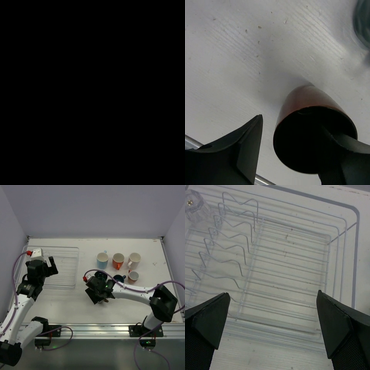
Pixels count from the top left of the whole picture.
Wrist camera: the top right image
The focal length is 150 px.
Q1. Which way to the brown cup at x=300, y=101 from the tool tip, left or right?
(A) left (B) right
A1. B

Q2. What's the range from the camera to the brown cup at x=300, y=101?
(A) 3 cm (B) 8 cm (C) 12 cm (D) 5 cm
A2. C

